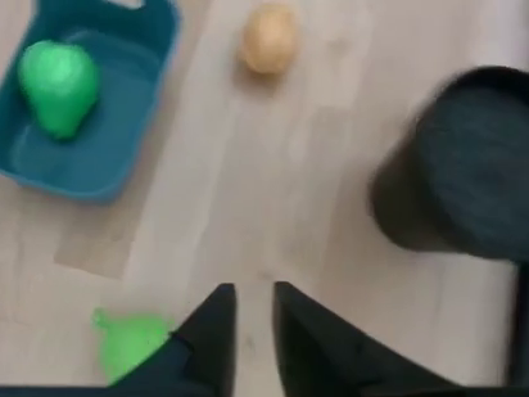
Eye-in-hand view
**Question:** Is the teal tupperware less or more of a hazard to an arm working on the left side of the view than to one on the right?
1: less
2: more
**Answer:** 2

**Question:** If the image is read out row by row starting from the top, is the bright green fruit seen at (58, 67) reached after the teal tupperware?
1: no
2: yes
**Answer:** 1

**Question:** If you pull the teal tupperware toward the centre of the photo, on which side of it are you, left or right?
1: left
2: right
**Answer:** 2

